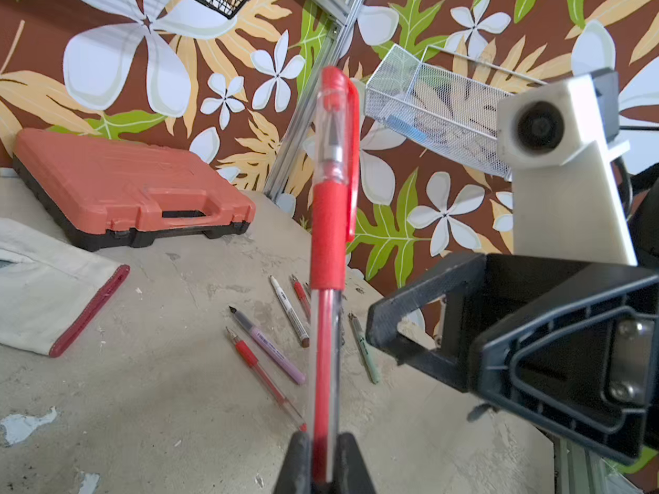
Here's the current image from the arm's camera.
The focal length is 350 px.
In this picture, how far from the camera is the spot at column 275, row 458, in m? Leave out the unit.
0.300
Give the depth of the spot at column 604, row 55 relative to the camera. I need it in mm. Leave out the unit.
531
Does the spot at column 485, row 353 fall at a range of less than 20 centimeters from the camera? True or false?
True.
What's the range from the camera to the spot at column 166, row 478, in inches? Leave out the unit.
9.7
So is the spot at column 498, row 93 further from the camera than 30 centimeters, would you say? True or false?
True.
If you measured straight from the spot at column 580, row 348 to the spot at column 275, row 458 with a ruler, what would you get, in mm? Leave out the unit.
256
